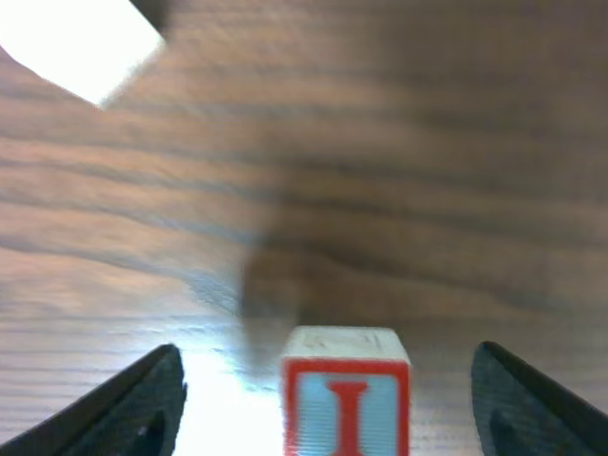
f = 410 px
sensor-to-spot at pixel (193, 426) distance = 5.0 in
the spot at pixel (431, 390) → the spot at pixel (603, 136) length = 3.6 in
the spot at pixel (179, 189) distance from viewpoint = 5.1 in
